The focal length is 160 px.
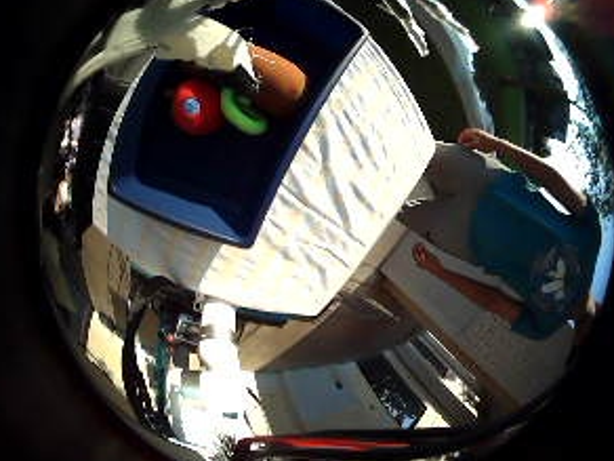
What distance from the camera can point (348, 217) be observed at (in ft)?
1.23

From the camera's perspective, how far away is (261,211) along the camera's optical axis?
20.6 centimetres

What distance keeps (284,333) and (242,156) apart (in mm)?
2129

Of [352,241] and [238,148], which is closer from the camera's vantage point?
[238,148]

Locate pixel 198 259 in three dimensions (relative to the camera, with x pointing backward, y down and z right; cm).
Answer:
(-30.6, 6.9, -23.1)

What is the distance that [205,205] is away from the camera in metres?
0.24

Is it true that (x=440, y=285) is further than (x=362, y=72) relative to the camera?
Yes

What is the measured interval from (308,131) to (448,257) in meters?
1.78

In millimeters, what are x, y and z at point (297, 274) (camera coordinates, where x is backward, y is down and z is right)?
(-407, 113, -25)

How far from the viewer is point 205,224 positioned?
201 mm

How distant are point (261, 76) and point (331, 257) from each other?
0.40 m

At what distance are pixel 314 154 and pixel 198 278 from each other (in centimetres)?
37.3

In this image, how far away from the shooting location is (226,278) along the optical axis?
34.8 cm

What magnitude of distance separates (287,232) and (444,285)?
1.66 metres

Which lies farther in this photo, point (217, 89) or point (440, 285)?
point (440, 285)

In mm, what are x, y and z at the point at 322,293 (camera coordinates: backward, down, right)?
(-480, 196, 46)

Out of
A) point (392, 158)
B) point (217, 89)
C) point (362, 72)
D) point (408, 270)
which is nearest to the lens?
point (217, 89)

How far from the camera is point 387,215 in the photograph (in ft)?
1.39

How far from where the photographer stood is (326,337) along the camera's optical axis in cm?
219.9

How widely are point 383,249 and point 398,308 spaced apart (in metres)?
1.95

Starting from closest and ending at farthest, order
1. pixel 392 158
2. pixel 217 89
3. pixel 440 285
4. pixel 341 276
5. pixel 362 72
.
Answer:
pixel 217 89 → pixel 362 72 → pixel 392 158 → pixel 341 276 → pixel 440 285

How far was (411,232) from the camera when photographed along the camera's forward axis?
1.65 metres

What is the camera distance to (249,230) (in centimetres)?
22.2
